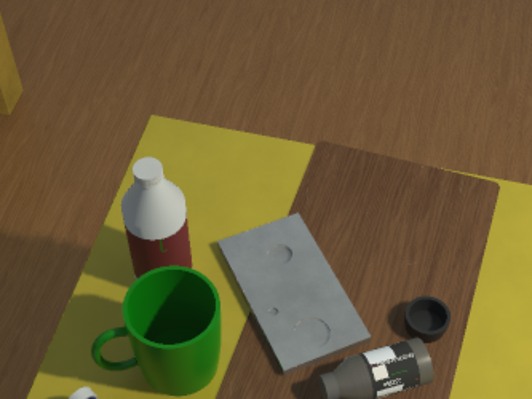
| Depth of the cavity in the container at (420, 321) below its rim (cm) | 2 |
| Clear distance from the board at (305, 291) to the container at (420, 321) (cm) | 4 |
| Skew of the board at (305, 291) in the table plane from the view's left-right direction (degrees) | 66 |
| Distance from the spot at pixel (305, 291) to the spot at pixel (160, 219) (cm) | 20 |
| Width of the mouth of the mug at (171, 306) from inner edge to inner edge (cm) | 9 |
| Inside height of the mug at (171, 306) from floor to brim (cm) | 11 |
